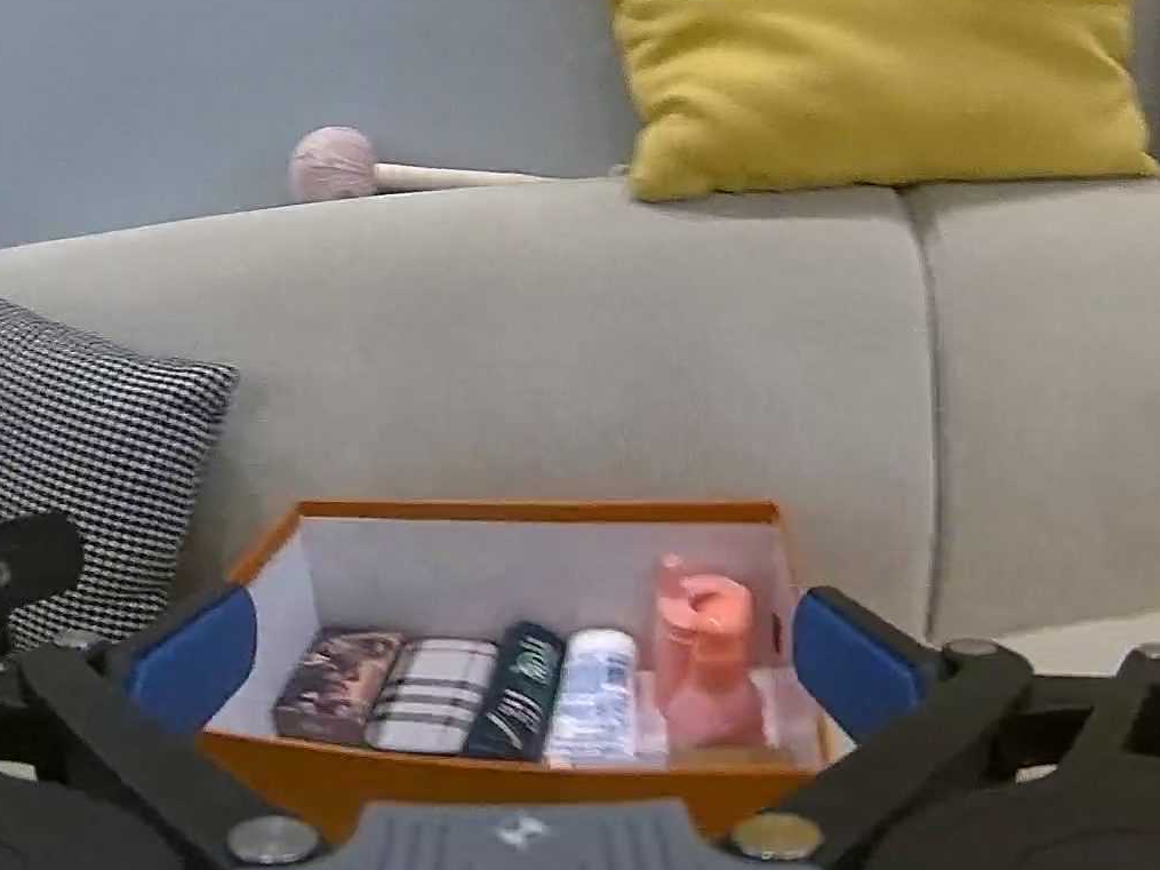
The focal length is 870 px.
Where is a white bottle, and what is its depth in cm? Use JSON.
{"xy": [597, 694], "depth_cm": 46.1}
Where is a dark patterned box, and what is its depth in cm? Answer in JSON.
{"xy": [337, 681], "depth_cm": 48.2}
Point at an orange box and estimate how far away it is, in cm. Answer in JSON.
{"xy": [495, 777], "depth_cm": 28.6}
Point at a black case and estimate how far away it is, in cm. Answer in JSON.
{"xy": [517, 691], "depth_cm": 45.7}
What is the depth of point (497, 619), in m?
0.518
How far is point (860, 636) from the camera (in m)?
0.107
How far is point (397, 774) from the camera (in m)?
0.293
